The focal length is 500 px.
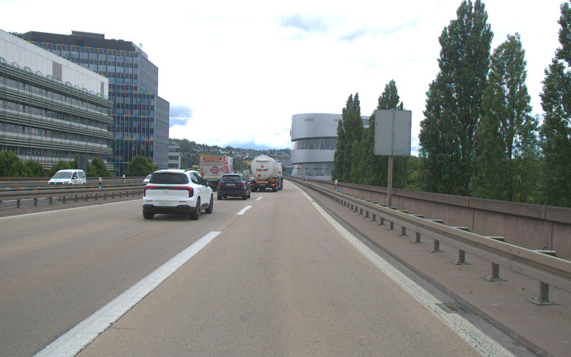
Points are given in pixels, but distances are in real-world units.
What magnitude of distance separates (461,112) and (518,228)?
3744cm

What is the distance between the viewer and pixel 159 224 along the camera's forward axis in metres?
15.2

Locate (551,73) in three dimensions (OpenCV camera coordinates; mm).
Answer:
(13880, -5212, 25991)

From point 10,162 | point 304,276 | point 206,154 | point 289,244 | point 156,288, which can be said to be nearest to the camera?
point 156,288

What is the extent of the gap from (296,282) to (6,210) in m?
15.2

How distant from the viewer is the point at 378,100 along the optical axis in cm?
7480

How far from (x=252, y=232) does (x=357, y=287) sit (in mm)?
6950

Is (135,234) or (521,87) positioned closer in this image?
(135,234)

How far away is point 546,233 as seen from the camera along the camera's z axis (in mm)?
7905

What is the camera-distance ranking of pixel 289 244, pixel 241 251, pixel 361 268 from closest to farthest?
pixel 361 268, pixel 241 251, pixel 289 244

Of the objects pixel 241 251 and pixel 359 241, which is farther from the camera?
pixel 359 241

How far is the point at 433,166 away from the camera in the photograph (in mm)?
45292

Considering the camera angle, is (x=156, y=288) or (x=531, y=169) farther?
(x=531, y=169)

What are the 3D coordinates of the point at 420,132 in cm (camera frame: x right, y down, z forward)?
(1238, -402, 4577)

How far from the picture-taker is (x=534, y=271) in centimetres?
569

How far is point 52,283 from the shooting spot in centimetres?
684

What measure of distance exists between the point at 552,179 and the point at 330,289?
22321 millimetres

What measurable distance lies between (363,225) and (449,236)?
265 inches

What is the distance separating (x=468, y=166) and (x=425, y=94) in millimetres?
8045

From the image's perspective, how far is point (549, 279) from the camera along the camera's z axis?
541 centimetres

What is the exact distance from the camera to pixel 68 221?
1575 cm

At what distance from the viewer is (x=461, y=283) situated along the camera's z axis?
706 centimetres

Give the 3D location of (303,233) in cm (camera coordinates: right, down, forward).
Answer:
(49, 142, 1345)
